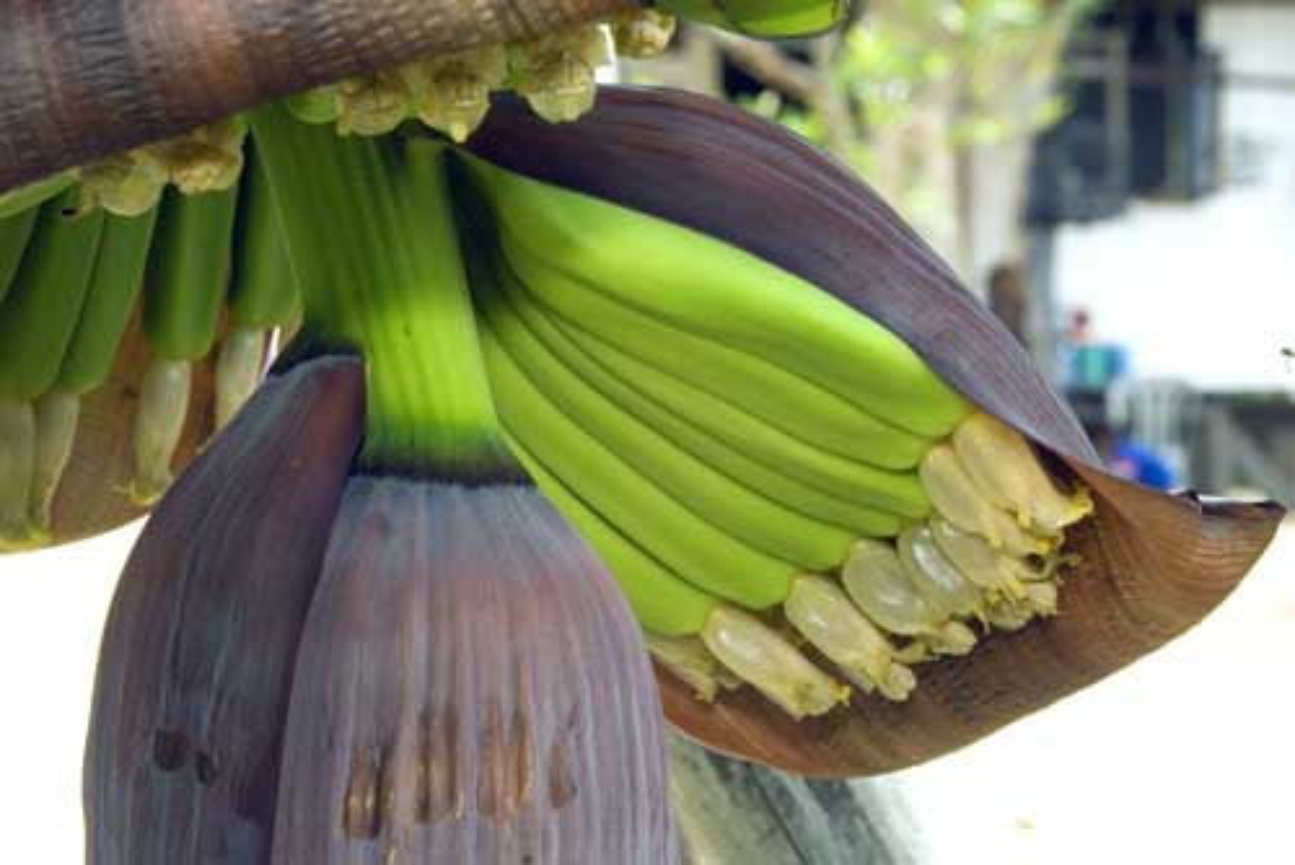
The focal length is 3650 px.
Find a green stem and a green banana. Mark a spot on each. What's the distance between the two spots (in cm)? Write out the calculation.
Green stem: pixel (387, 291), depth ≈ 65.9 cm
Green banana: pixel (726, 299), depth ≈ 65.4 cm
Offset across the image ≈ 6.1 cm
Depth offset = 65.9 - 65.4 = 0.5 cm
Distance = √(offset across the image² + depth offset²) = √(6.1² + 0.5²) = 6.1 cm
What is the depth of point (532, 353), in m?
0.706
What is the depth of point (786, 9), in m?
0.617
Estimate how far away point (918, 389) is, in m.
0.653
